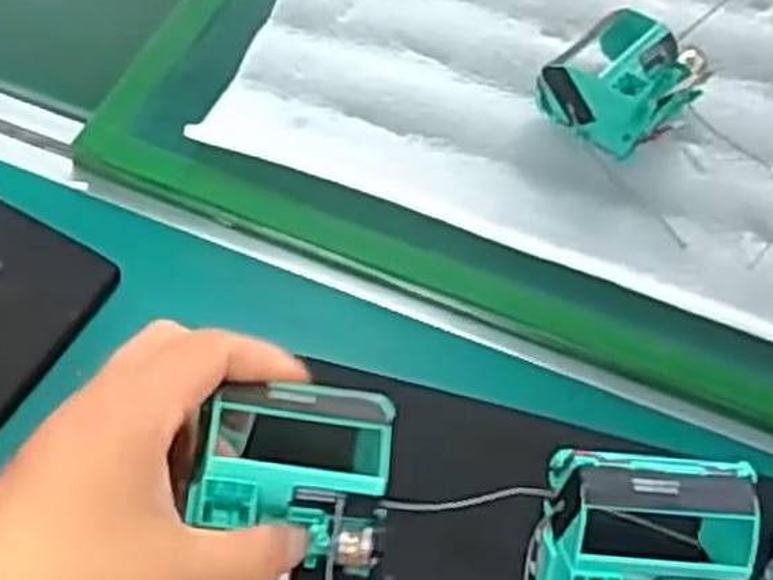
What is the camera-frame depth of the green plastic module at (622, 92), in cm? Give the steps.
Edges: (667, 27), (566, 129)
True size across the line of sight ≈ 7.1 cm
Size in the image = √((667 − 566)² + (129 − 27)²) = 144 px
Focal length ≈ 990 px
Distance from the camera = focal length × true size ÷ size in the image = 990 × 7.1 ÷ 144 = 48.8 cm
